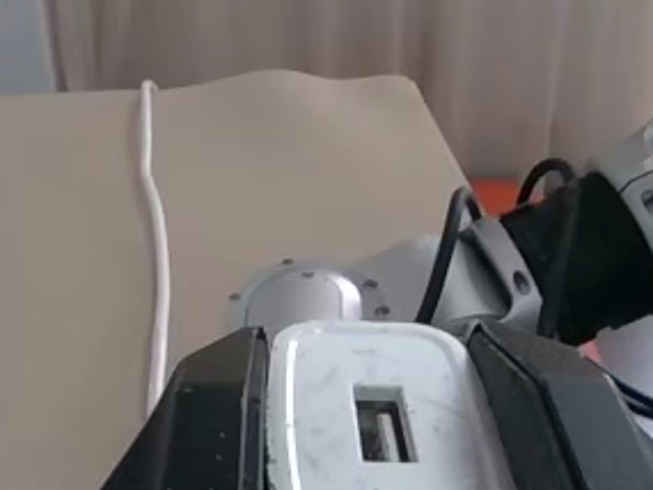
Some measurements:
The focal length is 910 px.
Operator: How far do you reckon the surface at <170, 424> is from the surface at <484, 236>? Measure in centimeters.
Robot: Around 25.0 centimeters, point to point.
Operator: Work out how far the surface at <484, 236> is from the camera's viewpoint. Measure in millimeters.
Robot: Estimated at 314 millimeters.
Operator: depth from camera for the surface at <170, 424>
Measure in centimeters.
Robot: Somewhere near 7.4 centimeters.
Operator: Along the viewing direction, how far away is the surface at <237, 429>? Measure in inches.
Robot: Somewhere near 2.9 inches.
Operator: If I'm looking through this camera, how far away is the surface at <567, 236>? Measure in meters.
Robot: Depth: 0.303 meters.
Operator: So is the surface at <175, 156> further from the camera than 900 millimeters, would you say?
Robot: no
